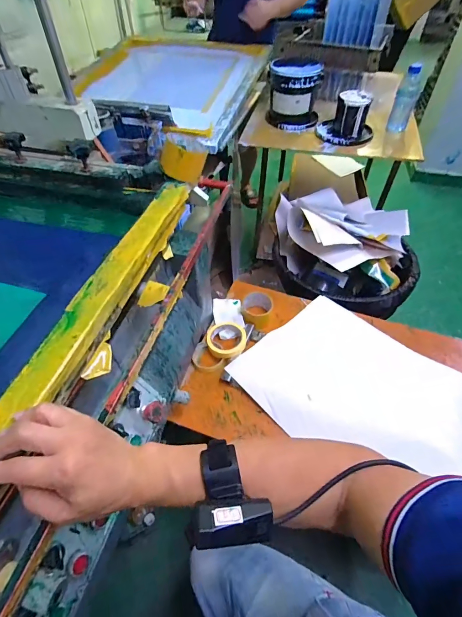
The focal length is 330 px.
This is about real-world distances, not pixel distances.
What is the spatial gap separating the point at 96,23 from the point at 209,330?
2.411m

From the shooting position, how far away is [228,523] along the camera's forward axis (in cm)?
28.6

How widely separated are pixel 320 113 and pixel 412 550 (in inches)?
71.17

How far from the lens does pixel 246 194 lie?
2442 millimetres

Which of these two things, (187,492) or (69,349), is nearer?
(187,492)

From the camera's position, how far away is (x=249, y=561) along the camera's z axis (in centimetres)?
59.2

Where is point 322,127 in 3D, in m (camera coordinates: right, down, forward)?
(0.364, -0.720, 1.320)

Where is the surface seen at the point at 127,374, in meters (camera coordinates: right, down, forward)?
(-0.138, 0.088, 0.442)

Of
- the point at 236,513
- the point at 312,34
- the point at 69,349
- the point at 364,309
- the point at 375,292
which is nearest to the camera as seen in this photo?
the point at 236,513

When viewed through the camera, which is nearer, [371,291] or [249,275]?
[371,291]

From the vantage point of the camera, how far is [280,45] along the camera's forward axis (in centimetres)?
149.9

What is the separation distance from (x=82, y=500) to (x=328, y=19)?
5.903ft

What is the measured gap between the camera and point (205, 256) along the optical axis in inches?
29.51

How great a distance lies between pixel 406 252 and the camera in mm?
1244

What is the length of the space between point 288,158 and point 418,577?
238.9 cm

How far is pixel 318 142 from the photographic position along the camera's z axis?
51.12 inches

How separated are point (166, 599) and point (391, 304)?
4.178 ft

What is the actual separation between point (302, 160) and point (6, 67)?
69.74 inches

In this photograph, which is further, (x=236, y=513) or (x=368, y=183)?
(x=368, y=183)

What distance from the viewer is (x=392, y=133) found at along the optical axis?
4.370 feet

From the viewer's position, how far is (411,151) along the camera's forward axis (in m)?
1.289

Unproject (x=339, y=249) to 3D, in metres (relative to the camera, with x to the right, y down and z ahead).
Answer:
(0.354, -0.191, 1.083)

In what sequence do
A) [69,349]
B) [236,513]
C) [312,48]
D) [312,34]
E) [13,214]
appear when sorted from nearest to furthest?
[236,513] → [69,349] → [13,214] → [312,48] → [312,34]
